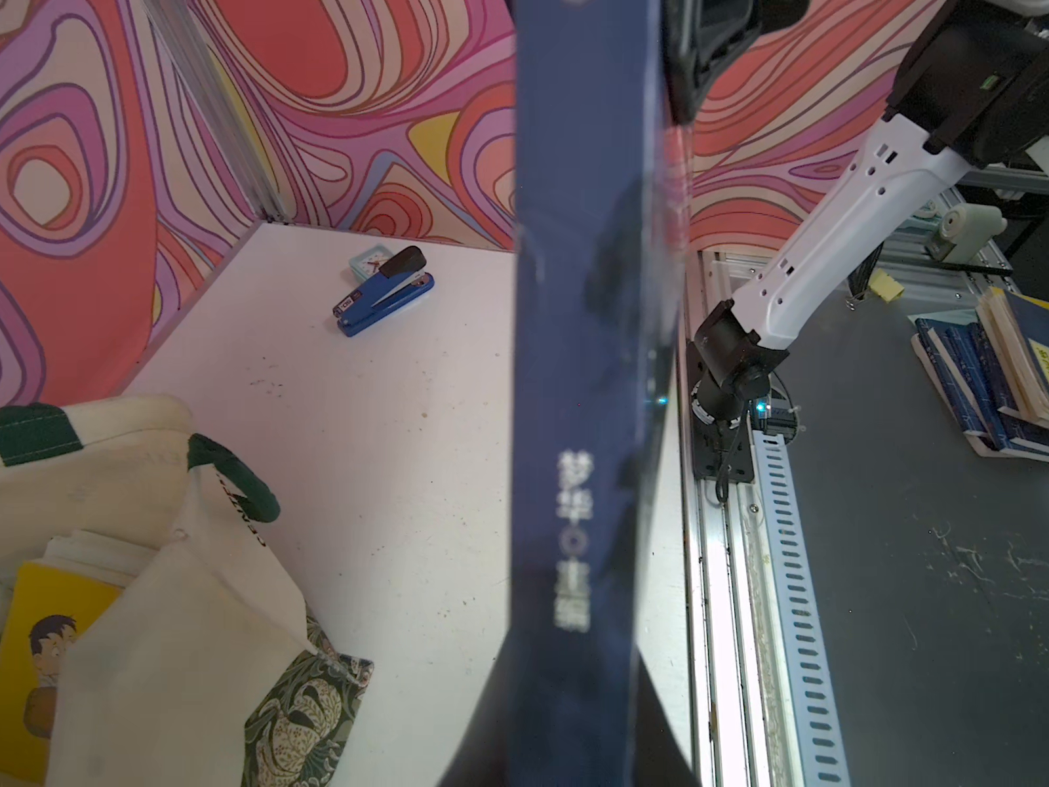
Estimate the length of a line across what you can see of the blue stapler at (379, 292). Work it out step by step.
Physical span ≈ 14.3 cm
Edge pixels: (336, 320), (425, 263)
Span in pixels = sqrt((425 - 336)^2 + (320 - 263)^2) = 106 px
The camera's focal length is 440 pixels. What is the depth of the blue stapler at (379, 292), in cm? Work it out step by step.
Distance from the camera = focal length * physical span / span in pixels = 440 * 14.3 / 106 = 59.4 cm
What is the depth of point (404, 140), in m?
0.677
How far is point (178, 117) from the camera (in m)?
0.621
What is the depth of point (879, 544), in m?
0.483
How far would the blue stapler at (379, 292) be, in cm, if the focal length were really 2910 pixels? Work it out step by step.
Distance from the camera = focal length * physical span / span in pixels = 2910 * 14.3 / 106 = 392.6 cm
